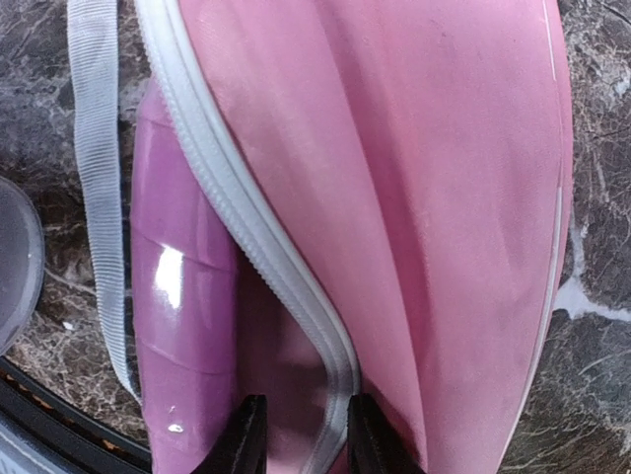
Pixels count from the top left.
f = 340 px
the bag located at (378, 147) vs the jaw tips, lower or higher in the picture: higher
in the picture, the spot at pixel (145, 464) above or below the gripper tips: below
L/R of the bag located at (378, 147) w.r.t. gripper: right
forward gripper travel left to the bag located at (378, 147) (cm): 1.9
